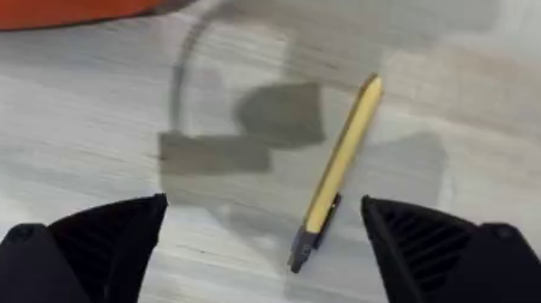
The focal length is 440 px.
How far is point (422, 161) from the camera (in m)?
0.30
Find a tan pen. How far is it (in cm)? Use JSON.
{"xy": [326, 198], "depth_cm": 29.6}
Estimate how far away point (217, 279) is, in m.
0.33
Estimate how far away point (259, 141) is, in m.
0.29
